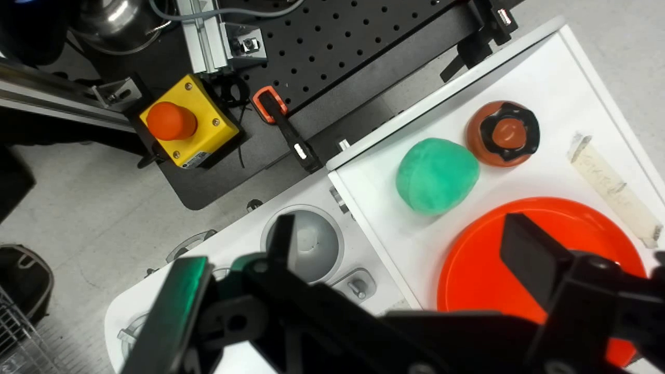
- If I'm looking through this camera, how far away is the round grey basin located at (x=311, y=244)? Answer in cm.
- 77.7 cm
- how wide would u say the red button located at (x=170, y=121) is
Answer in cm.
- 4.1 cm
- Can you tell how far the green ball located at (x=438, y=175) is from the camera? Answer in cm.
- 29.8 cm
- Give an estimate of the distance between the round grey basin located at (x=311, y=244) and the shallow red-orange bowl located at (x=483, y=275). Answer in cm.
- 46.2 cm
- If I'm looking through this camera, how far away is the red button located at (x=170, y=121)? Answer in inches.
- 14.4 in
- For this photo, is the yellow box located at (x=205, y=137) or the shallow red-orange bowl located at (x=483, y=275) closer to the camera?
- the shallow red-orange bowl
